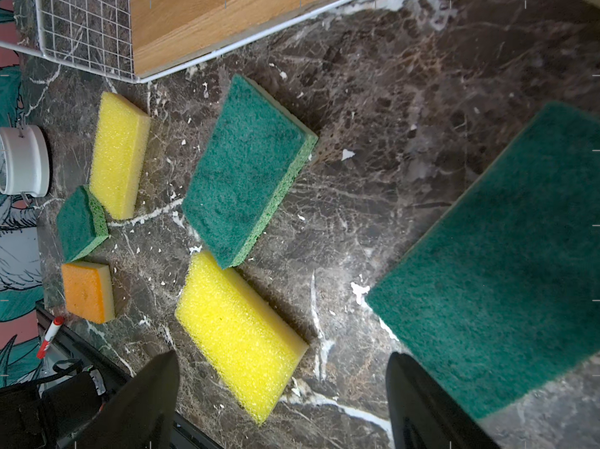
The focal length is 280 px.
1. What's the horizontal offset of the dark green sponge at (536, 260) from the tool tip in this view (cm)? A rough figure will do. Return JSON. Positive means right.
{"right_cm": 10}
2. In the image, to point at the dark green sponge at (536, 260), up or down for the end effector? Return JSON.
{"answer": "up"}
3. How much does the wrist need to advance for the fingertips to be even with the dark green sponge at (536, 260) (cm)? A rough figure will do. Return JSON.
{"answer_cm": 3}
